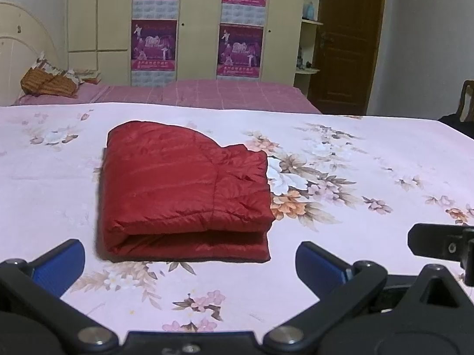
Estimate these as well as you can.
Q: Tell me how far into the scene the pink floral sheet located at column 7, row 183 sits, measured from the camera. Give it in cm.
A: About 52.1 cm
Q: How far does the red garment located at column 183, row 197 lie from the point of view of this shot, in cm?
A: About 39.7 cm
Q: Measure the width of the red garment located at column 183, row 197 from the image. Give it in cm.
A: About 23.2 cm
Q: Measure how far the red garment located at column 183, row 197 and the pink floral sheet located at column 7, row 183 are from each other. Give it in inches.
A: About 13.5 in
